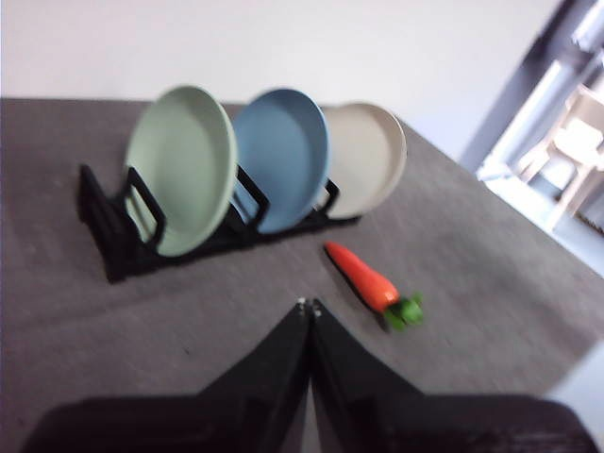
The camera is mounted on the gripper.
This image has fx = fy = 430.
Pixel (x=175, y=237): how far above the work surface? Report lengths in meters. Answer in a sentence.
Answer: It's 0.040 metres up.
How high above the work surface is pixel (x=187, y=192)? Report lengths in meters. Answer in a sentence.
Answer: Its height is 0.078 metres.
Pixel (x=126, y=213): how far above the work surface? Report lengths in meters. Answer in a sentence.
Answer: It's 0.029 metres up.
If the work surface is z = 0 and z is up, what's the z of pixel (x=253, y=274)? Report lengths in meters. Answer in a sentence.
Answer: Its height is 0.000 metres.
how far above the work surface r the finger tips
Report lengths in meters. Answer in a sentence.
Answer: The tips are 0.298 metres up.
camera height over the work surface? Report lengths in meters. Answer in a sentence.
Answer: The camera is at 0.396 metres.
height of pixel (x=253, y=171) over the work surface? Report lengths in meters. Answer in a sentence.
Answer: Its height is 0.064 metres.
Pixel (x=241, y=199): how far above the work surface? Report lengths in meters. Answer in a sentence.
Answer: It's 0.037 metres up.
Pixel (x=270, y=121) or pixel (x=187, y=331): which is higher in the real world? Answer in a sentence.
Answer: It's pixel (x=270, y=121).
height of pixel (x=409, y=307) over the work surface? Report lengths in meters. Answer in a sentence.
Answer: Its height is 0.044 metres.
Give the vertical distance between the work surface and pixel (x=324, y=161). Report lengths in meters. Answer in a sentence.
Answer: Its height is 0.153 metres.
